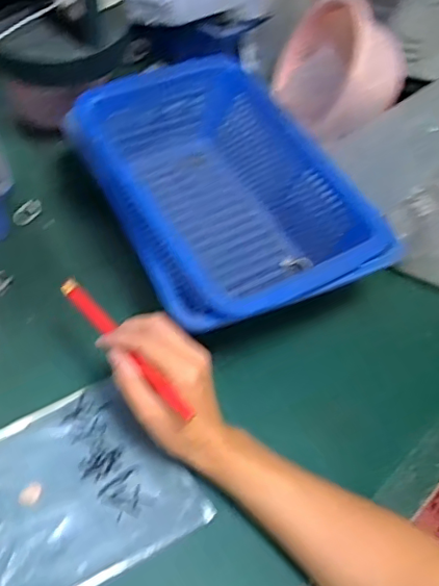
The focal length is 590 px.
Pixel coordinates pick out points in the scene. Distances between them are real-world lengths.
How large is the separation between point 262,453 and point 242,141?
13.06 inches

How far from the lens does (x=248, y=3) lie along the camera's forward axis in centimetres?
76.8

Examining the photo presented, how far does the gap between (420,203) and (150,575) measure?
431 mm

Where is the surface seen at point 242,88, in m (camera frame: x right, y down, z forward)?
(0.019, -0.205, 0.639)

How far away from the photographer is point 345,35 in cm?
67.1

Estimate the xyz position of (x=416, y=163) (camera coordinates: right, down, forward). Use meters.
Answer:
(0.200, -0.131, 0.674)

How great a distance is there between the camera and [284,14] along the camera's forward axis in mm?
796

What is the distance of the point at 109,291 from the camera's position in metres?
0.58

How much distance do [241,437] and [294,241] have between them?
23.4 centimetres

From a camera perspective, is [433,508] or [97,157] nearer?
[97,157]

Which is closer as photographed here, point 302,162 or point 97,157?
point 97,157

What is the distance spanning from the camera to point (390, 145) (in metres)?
0.69

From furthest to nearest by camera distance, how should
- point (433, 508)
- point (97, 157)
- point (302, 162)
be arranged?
point (433, 508)
point (302, 162)
point (97, 157)

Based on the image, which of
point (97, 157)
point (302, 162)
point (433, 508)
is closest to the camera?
point (97, 157)

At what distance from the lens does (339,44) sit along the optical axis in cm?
67.6

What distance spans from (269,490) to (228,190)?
327 mm

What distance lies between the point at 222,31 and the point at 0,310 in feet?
1.58

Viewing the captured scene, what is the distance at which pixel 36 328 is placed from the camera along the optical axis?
527 millimetres

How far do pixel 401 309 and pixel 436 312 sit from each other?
0.03 meters

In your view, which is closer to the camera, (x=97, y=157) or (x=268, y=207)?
(x=97, y=157)

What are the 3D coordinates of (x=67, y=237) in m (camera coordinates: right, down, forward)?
(-0.165, -0.058, 0.624)

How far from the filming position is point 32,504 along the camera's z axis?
1.397 ft

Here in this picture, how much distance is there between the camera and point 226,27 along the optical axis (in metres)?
0.79
